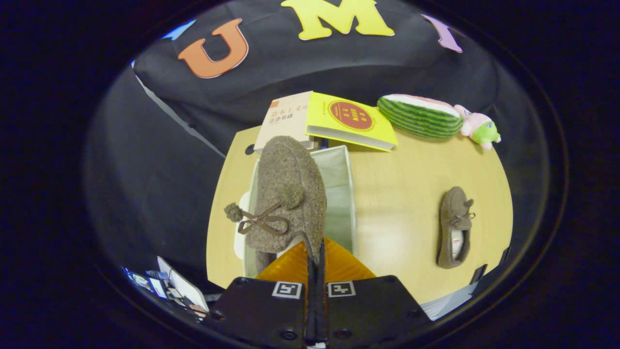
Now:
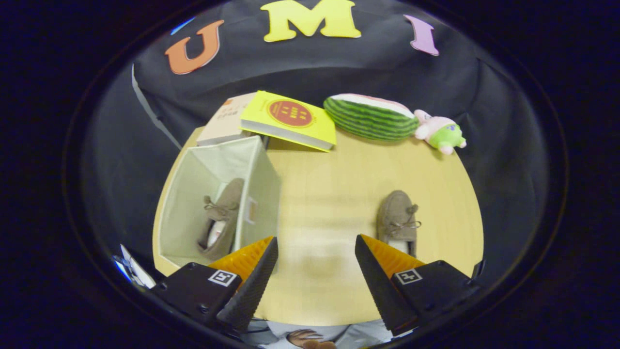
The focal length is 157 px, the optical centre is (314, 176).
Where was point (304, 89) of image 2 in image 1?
[349, 88]
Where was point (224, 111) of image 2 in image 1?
[275, 114]
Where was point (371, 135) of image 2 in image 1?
[426, 135]
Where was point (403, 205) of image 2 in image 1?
[461, 199]
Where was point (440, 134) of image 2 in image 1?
[481, 131]
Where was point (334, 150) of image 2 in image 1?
[395, 149]
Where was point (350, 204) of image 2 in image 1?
[417, 201]
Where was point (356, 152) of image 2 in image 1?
[414, 151]
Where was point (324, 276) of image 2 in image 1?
[399, 266]
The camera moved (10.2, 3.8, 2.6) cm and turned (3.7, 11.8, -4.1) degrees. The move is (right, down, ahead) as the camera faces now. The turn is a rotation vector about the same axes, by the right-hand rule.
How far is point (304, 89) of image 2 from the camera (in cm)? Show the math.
Same point in image 1: (349, 88)
Lens distortion: too large to triangulate
Depth: about 53.9 cm
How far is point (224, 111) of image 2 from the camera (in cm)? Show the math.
Same point in image 1: (275, 114)
Lens distortion: too large to triangulate
Depth: about 42.5 cm
